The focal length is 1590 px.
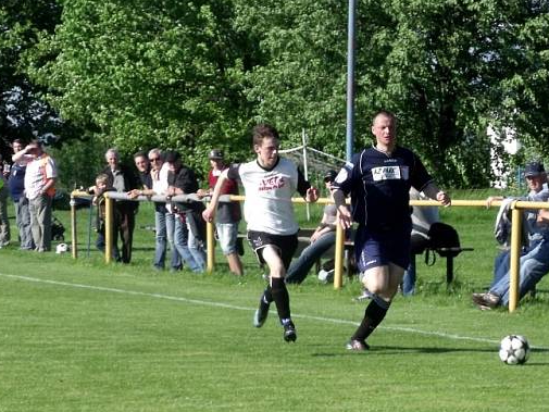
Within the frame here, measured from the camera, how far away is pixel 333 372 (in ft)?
34.9

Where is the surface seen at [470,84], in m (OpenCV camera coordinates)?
(5.25, -3.27, 42.71)

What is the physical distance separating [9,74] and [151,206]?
46.2 ft

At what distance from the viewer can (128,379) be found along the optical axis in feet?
33.3

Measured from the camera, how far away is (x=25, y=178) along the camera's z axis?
25.8 metres

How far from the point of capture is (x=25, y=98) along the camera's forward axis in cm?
6286

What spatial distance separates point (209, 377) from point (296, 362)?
1.08m

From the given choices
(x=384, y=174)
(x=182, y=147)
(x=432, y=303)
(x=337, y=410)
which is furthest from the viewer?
(x=182, y=147)

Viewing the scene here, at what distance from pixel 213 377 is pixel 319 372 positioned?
0.78m

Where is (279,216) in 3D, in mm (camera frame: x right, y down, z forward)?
(45, 90, 13149)

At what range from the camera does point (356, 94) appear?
42631 mm

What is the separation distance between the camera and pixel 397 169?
1169 centimetres

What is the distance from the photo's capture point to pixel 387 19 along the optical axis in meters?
42.8

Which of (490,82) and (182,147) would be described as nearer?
(490,82)

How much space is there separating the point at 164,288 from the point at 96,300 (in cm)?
210

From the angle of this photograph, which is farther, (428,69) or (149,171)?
(428,69)

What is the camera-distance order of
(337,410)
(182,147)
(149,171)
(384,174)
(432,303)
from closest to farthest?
(337,410)
(384,174)
(432,303)
(149,171)
(182,147)

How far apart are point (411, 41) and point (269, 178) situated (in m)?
28.1

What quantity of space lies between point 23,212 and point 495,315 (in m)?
13.0

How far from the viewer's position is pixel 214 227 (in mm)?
21949

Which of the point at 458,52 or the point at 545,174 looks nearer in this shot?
the point at 545,174

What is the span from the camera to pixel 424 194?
472 inches

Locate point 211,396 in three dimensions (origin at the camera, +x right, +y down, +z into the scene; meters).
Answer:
(-0.37, 1.12, 9.40)
